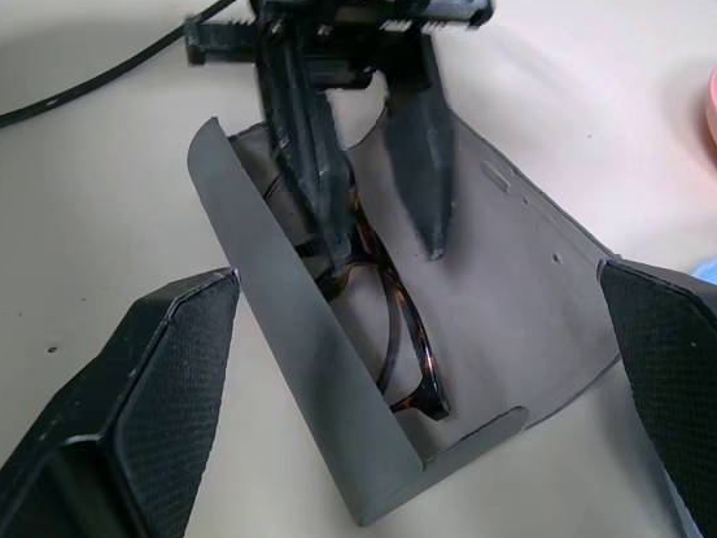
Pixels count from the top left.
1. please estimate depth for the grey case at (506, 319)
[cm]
19.0 cm from the camera.
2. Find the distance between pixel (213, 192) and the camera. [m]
0.188 m from the camera.
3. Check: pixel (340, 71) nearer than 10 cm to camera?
No.
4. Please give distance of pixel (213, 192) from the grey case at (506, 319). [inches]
Around 4.6 in, point to point.
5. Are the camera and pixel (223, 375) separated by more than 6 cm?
Yes.
